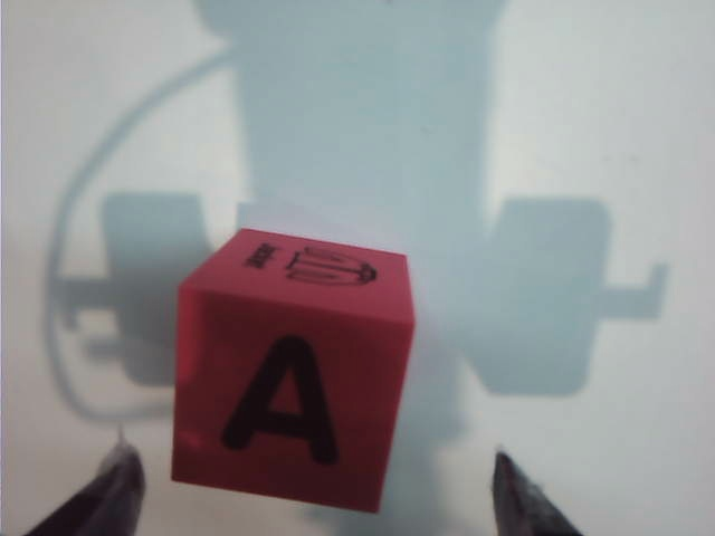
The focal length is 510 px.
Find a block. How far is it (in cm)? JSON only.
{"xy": [294, 326], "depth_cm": 10.9}
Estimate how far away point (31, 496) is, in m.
0.192
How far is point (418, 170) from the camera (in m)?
0.149
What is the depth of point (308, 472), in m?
0.120
